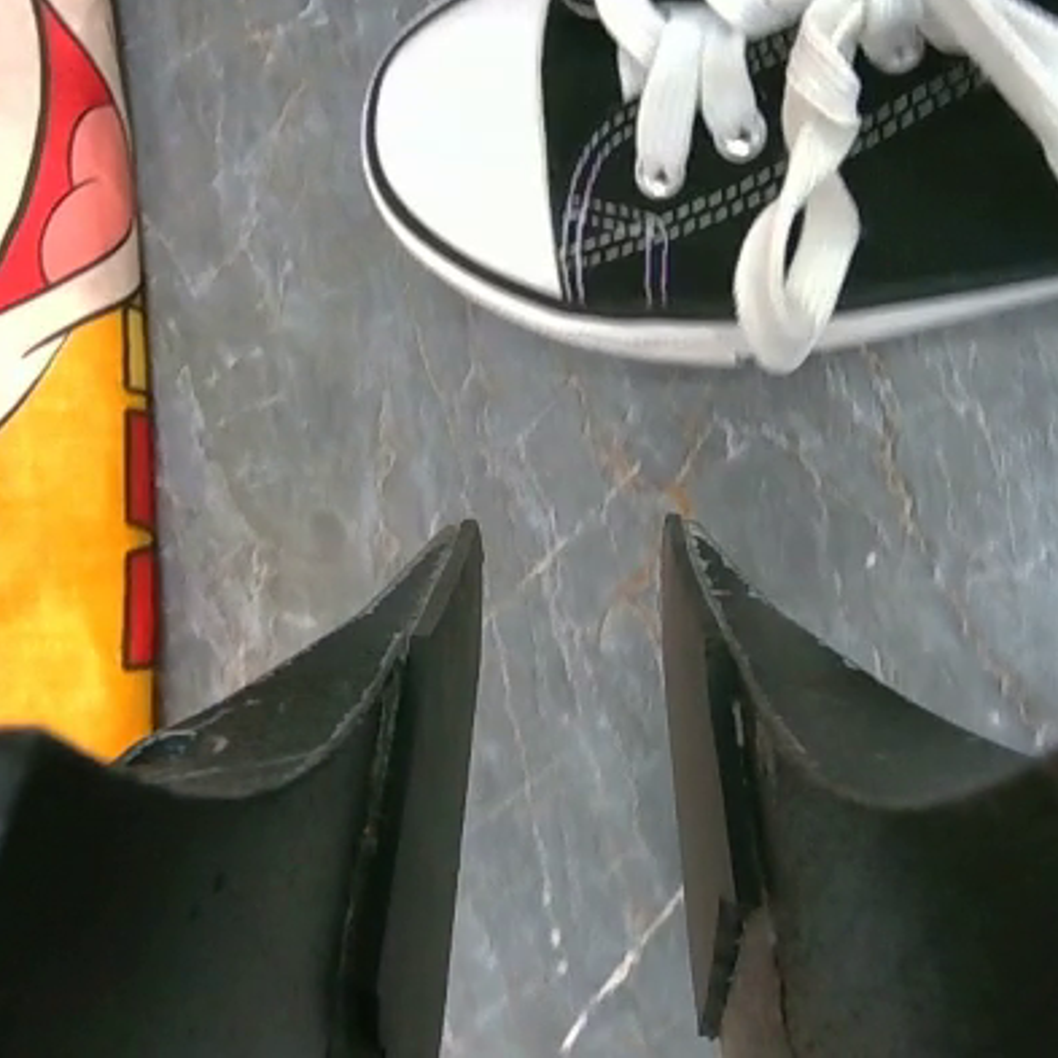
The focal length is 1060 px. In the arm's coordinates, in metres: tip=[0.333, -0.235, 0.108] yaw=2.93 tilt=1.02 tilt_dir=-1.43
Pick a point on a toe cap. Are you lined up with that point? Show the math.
Toe cap: pixel (475, 117)
Spot straight below the gripper: (795, 519)
Gap right in the picture ≈ -0.050 m
Gap up in the picture ≈ 0.084 m
Picture right, in the arm's axes = (cos(yaw), sin(yaw)) = (cos(2.93), sin(2.93)) = (-0.978, 0.210)
Picture up, in the arm's axes = (-sin(yaw), cos(yaw)) = (-0.210, -0.978)
Move = gap right × picture right + gap up × picture up = -0.050 × (-0.978, 0.210) + 0.084 × (-0.210, -0.978) = (0.031, -0.093) m
New position = tip + move = (0.333, -0.235) + (0.031, -0.093) = (0.364, -0.328) m
Distance to move = √(0.031² + (-0.093)²) = 0.098 m
Lined up (within 0.02 m)? 0.098 ≥ 0.02, so no
